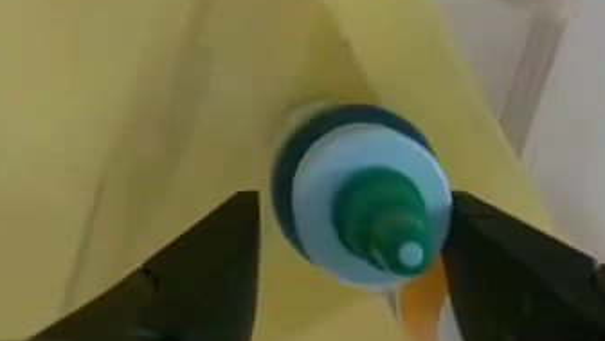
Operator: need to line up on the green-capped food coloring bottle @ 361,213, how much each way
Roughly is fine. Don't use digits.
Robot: left: zero centimetres, up: one centimetre
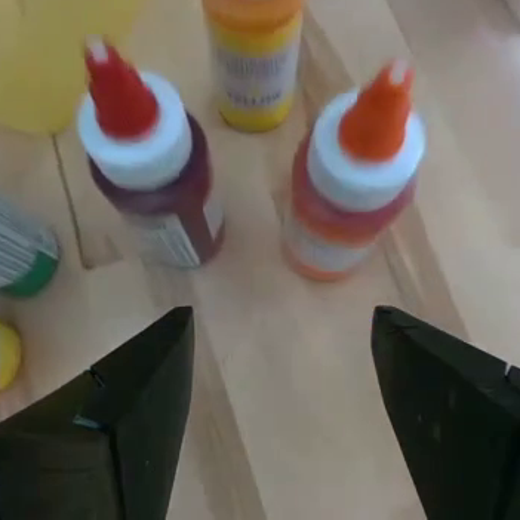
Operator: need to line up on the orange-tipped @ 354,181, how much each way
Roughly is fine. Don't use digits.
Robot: right: one centimetre, up: three centimetres
